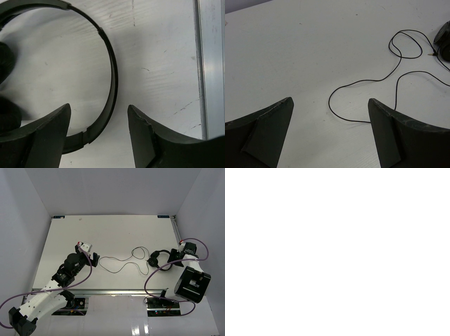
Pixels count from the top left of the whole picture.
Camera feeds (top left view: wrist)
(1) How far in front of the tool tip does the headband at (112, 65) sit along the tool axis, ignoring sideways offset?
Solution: 4 cm
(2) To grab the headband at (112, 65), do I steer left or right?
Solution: right
